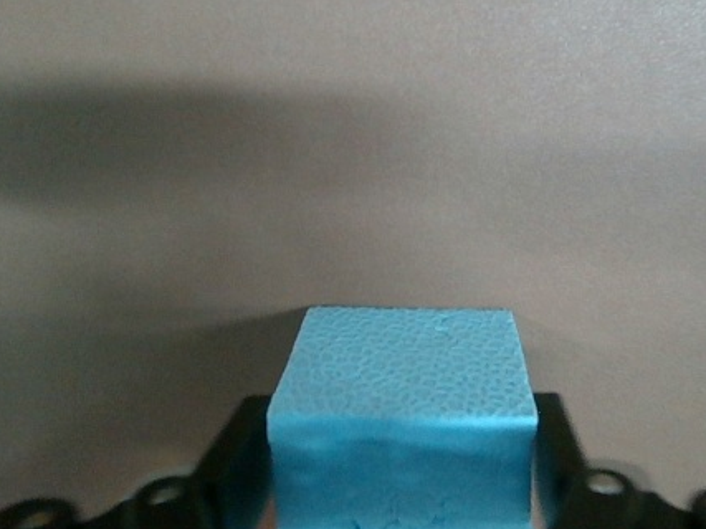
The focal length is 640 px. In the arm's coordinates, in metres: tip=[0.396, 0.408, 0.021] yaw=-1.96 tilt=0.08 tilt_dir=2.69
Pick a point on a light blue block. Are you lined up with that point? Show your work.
Light blue block: at (402, 412)
Going straight down, the gripper lands at: (403, 417)
Error right in the picture ~ 0.002 m
Error up in the picture ~ 0.017 m
Picture right, in the arm's axes = (cos(yaw), sin(yaw)) = (cos(-1.96), sin(-1.96)) = (-0.379, -0.925)
Picture up, in the arm's axes = (-sin(yaw), cos(yaw)) = (0.925, -0.379)
Move = error right * picture right + error up * picture up = 0.002 * (-0.379, -0.925) + 0.017 * (0.925, -0.379) = (0.015, -0.008) m
New position = tip + move = (0.396, 0.408) + (0.015, -0.008) = (0.411, 0.400) m
Length of the move = sqrt(0.015**2 + (-0.008)**2) = 0.017 m
Lined up (within 0.02 m)? 0.017 < 0.02, so yes
